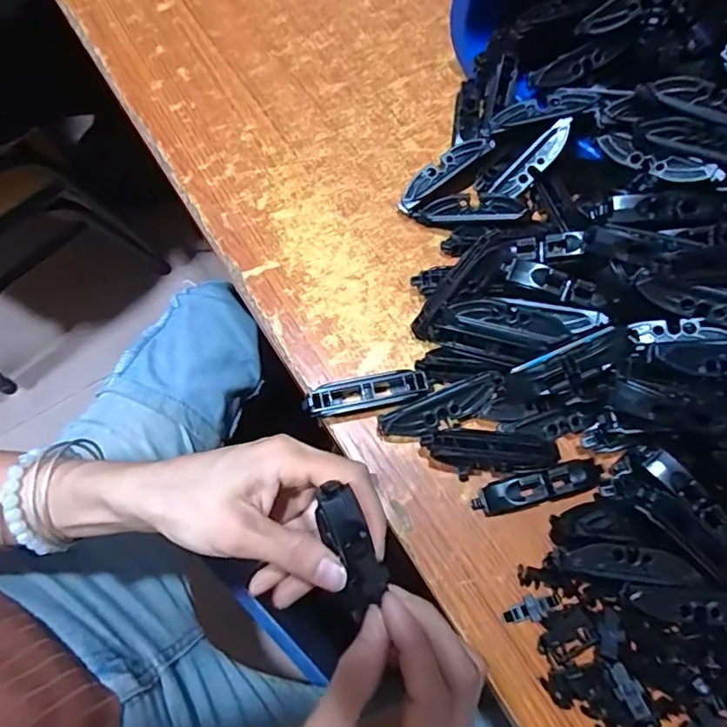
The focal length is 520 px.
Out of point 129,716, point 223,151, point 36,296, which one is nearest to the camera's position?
point 129,716

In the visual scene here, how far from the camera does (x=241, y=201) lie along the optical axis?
0.383 meters

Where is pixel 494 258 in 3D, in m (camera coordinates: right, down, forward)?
(0.082, -0.065, 0.325)

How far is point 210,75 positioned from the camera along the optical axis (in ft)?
1.362

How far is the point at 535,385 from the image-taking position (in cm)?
30.8

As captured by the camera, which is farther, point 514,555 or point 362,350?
point 362,350

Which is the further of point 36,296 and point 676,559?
point 36,296

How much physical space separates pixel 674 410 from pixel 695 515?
0.061 meters

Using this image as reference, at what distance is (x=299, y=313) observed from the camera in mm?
358

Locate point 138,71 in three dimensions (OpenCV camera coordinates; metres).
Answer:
(-0.177, -0.229, 0.409)

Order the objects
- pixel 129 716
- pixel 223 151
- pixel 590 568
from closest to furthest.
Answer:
pixel 590 568 → pixel 129 716 → pixel 223 151

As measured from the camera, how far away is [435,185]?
1.216 ft

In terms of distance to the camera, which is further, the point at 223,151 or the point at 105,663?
the point at 223,151

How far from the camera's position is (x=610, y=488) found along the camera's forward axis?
314mm

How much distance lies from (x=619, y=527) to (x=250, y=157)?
353 millimetres

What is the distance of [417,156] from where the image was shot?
40.2 cm

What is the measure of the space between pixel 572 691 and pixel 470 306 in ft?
0.738

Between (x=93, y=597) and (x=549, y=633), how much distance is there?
0.321 meters

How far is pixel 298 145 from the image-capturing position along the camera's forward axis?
40.1cm

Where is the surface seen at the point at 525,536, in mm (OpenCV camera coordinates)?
(99, 106, 318)

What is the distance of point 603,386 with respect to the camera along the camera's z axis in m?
0.300

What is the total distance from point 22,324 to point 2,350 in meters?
0.057

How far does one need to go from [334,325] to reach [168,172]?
172 millimetres
